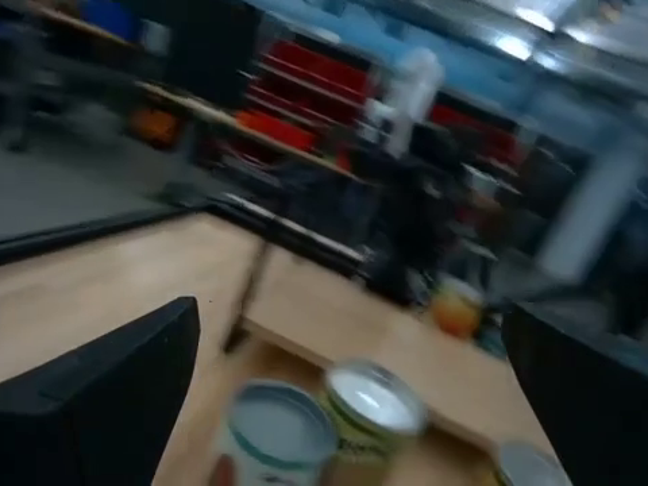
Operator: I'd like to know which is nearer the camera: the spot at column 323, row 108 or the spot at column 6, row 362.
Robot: Between the spot at column 323, row 108 and the spot at column 6, row 362, the one closer to the camera is the spot at column 6, row 362.
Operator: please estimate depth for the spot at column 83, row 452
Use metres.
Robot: In camera coordinates, the spot at column 83, row 452 has a depth of 0.06 meters.
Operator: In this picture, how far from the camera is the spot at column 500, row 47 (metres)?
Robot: The spot at column 500, row 47 appears at a camera distance of 3.94 meters.
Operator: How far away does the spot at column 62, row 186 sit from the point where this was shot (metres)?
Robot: From where the picture was taken, the spot at column 62, row 186 is about 2.86 meters away.
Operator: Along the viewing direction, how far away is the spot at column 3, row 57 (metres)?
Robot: Measured from the camera, the spot at column 3, row 57 is 3.27 meters away.
